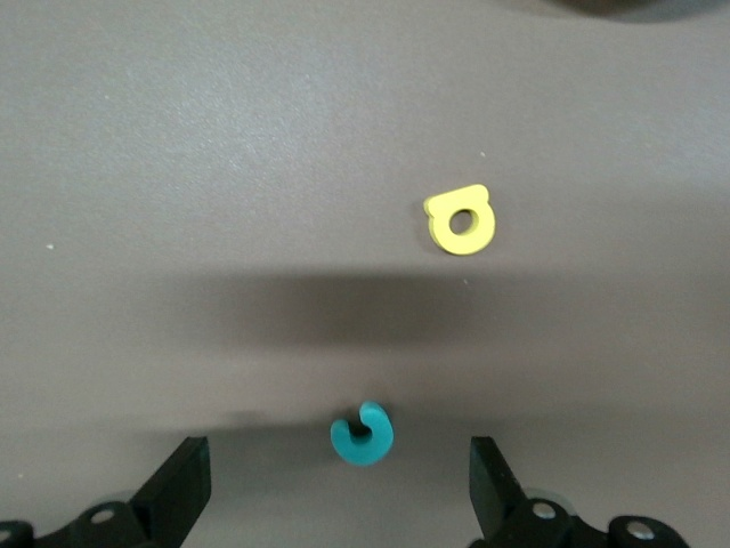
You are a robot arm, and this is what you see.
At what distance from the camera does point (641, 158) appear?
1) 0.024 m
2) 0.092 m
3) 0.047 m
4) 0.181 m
4
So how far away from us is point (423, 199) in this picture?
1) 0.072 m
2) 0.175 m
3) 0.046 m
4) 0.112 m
2
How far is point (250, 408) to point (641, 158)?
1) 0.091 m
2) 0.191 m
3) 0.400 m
2
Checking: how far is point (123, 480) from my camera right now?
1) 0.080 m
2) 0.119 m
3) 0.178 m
3
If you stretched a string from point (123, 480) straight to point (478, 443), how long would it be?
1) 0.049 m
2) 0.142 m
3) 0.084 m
2
